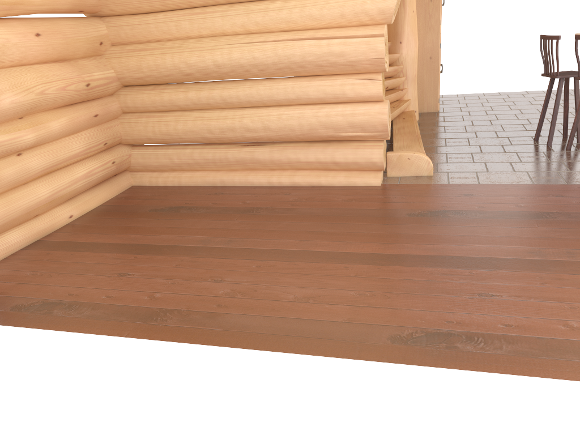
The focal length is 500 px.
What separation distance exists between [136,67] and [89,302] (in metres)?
3.08

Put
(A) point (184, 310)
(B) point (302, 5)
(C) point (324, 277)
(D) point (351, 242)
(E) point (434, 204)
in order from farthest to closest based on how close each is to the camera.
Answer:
(B) point (302, 5) → (E) point (434, 204) → (D) point (351, 242) → (C) point (324, 277) → (A) point (184, 310)

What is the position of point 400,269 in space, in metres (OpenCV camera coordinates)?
(0.79, 0.38, 3.62)

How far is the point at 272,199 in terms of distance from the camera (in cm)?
532

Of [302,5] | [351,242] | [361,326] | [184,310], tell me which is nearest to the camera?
[361,326]

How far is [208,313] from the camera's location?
329 centimetres

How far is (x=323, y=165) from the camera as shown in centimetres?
556

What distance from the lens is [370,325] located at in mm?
3009

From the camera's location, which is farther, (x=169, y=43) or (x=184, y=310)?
(x=169, y=43)

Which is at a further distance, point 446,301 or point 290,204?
point 290,204

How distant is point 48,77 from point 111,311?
8.61 feet

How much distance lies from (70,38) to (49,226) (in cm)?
194

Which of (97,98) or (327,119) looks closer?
(327,119)

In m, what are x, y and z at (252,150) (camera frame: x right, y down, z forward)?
(-0.43, -0.76, 5.75)

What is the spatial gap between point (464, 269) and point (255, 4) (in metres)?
3.50

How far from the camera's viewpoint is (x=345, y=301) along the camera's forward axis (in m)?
3.28

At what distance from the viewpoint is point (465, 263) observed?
364 cm

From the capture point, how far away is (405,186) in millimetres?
5330

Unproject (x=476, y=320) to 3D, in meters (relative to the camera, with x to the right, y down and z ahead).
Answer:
(1.10, 0.61, 2.96)

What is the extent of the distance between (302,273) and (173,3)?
11.5 ft

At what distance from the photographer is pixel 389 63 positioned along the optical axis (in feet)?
26.3

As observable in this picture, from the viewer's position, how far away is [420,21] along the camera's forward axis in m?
8.54

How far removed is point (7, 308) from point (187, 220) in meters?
1.81
